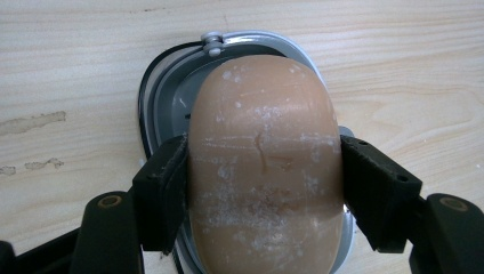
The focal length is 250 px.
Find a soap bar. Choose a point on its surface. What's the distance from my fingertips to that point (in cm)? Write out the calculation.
Where the fingertips would meet: at (263, 153), depth ~ 11.4 cm
Soap bar: at (266, 183), depth ~ 8.1 cm
Forward = object depth - fingertip depth = 8.1 - 11.4 = -3.3 cm
Right of the fingertips ~ -0.2 cm
Down from the fingertips ~ 0.8 cm
Total distance = sqrt(forward**2 + right**2 + down**2) = sqrt((-3.3)**2 + (-0.2)**2 + 0.8**2) = 3.4 cm
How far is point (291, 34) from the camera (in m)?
0.174
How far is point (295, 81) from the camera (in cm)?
9.0
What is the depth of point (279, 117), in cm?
8.4
